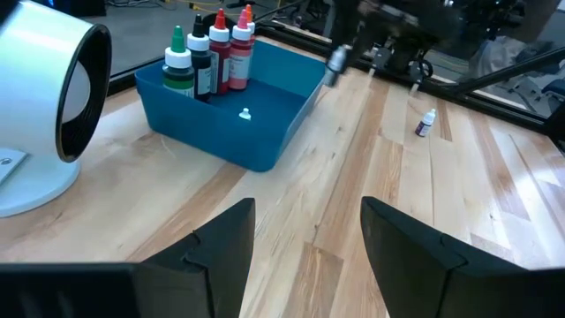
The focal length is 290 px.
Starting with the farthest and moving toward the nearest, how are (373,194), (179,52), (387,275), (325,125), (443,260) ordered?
(325,125)
(373,194)
(179,52)
(387,275)
(443,260)

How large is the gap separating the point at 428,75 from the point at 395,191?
1.520 feet

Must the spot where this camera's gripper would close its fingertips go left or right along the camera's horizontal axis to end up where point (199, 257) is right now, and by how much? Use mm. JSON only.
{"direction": "left", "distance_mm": 29}

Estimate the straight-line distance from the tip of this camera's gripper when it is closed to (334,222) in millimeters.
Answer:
204

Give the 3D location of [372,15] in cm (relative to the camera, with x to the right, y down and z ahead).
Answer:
(9.4, -15.7, 30.5)

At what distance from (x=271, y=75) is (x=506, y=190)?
41.9 cm

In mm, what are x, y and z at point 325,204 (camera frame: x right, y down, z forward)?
(46, 48, 321)

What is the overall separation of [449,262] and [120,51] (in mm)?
3065

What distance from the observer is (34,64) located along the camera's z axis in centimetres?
16.9

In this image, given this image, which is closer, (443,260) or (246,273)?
(443,260)

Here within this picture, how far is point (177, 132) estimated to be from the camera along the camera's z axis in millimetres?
338

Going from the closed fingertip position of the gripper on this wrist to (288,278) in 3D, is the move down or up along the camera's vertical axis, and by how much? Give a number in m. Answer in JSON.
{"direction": "down", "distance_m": 0.081}

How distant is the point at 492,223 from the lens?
35.8 centimetres

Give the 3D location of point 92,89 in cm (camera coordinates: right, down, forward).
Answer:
(-16.4, -6.2, 24.2)

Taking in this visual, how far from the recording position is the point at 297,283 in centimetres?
24.2

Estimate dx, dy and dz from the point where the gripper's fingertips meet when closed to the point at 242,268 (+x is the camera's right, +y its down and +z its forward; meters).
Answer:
(-0.023, 0.013, -0.023)

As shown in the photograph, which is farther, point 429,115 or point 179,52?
point 429,115

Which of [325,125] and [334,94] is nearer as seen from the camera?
[325,125]

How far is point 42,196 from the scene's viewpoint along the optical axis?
24.0 centimetres

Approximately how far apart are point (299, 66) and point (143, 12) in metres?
3.831

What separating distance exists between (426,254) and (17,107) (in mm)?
227

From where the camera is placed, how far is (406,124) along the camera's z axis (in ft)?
1.728

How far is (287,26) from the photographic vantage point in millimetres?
825

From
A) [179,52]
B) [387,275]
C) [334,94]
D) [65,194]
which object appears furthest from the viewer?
[334,94]

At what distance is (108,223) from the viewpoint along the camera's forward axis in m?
0.246

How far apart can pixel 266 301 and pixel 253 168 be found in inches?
5.91

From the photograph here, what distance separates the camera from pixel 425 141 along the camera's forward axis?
489mm
